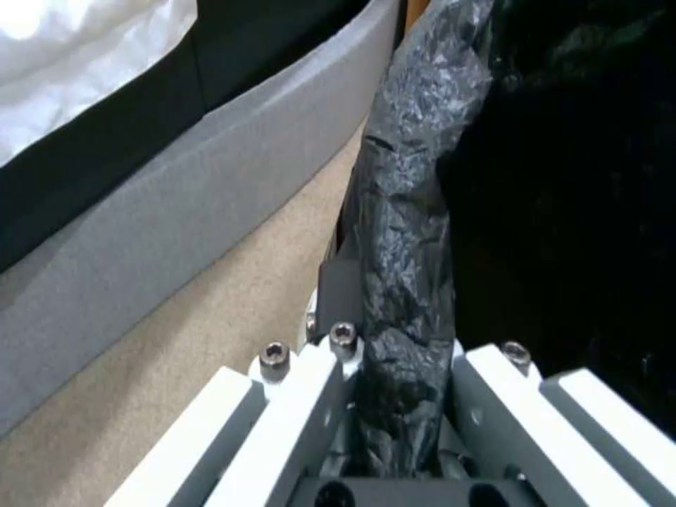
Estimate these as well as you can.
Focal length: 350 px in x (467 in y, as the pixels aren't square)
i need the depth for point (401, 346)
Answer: About 9.2 centimetres
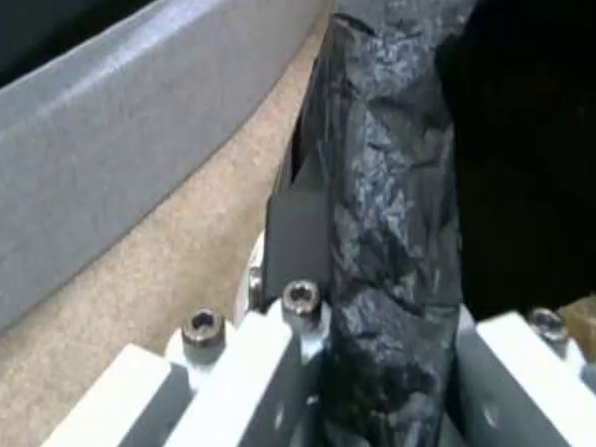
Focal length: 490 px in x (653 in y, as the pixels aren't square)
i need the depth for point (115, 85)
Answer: About 51.0 centimetres
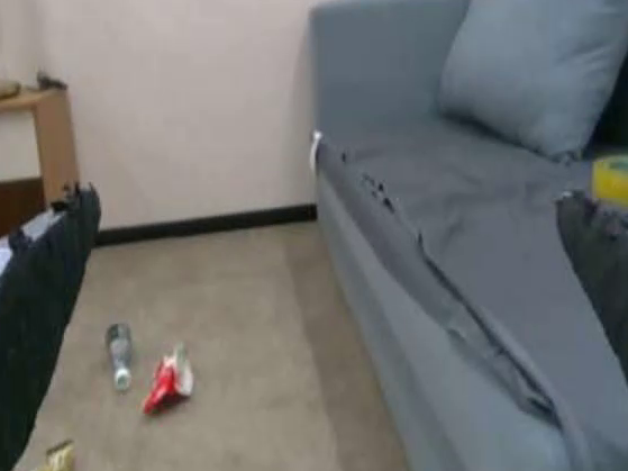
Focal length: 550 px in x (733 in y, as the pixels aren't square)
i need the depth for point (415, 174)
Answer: About 114.8 centimetres
